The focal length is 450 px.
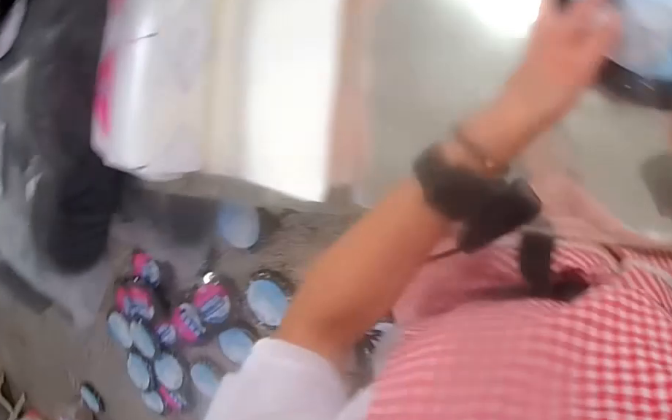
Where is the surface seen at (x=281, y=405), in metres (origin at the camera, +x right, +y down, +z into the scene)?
(-0.036, 0.109, 0.238)

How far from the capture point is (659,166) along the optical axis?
0.352m

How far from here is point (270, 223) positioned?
1.275 meters

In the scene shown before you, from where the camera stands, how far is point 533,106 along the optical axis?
0.271 m

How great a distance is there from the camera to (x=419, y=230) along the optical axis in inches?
12.37

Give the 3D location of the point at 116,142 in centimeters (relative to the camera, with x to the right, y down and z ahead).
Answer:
(-26.5, -7.5, 48.3)

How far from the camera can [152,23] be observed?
431 millimetres

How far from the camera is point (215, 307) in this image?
1.412 m

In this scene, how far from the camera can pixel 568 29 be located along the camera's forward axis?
27.5 centimetres

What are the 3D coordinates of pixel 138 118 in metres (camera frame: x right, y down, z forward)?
(-0.224, -0.096, 0.458)

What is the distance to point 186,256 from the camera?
2.624 ft

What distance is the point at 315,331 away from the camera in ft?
1.036
